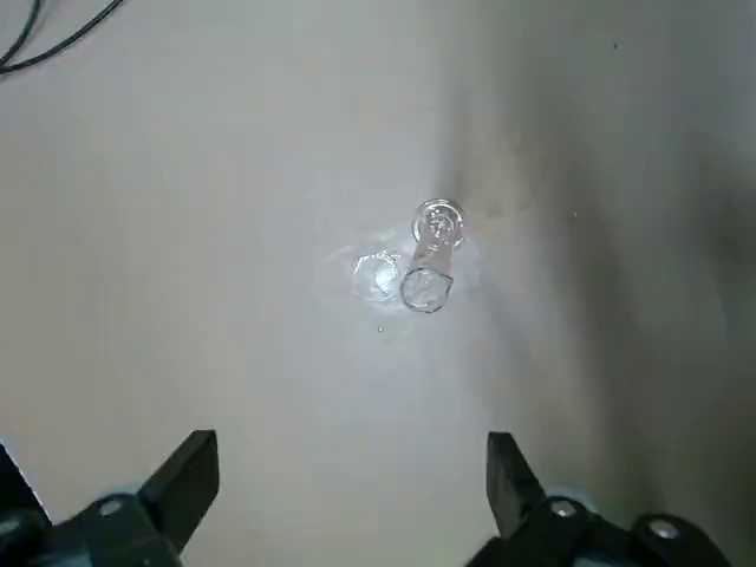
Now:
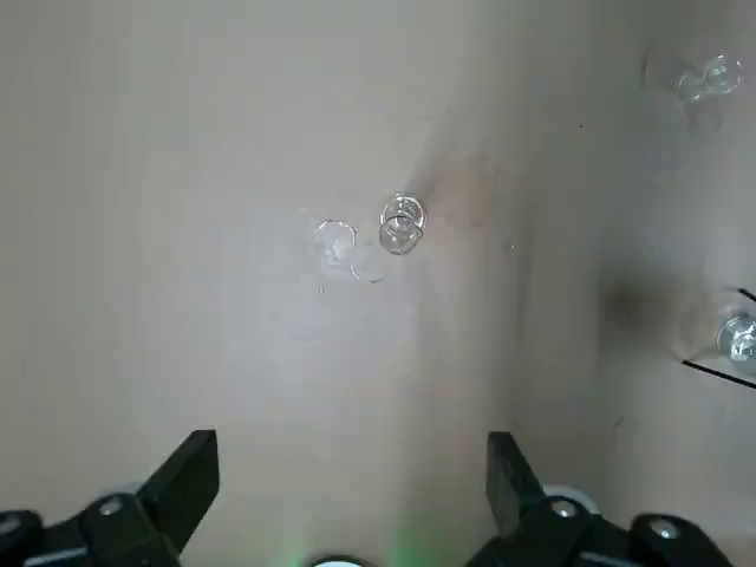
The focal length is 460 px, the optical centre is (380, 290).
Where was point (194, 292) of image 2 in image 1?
[259, 369]
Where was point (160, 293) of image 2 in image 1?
[229, 379]
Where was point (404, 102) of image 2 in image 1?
[397, 102]
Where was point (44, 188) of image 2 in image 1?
[96, 315]
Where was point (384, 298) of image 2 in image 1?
[449, 317]
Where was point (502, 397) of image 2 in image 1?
[619, 383]
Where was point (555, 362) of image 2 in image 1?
[672, 327]
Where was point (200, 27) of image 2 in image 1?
[168, 111]
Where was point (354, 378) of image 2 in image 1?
[447, 407]
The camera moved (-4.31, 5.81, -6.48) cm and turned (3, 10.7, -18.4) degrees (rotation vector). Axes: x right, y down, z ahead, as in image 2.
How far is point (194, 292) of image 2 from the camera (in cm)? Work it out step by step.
In image 1: (259, 369)
Lens distortion: small
With the camera's turn undone = (259, 369) rotated by (-3, -10.7, 18.4) degrees = (136, 340)
Shift in x = 136 - 194 = -58 px
Pixels from centre = 136 - 380 = -244 px
Depth = (focal length · move right - pixels from centre · move ahead) / shift = (460 · (-4.31) - (-244) · (-6.48)) / (-58) = (-1982.6 - 1581.12) / (-58) = -3563.72 / (-58) = 61.4 cm
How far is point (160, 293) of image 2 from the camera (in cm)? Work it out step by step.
In image 1: (229, 379)
Lens distortion: small
With the camera's turn undone = (229, 379) rotated by (-3, -10.7, 18.4) degrees = (98, 341)
Shift in x = 98 - 160 = -62 px
Pixels from centre = 98 - 380 = -282 px
Depth = (focal length · move right - pixels from centre · move ahead) / shift = (460 · (-4.31) - (-282) · (-6.48)) / (-62) = (-1982.6 - 1827.36) / (-62) = -3809.96 / (-62) = 61.5 cm
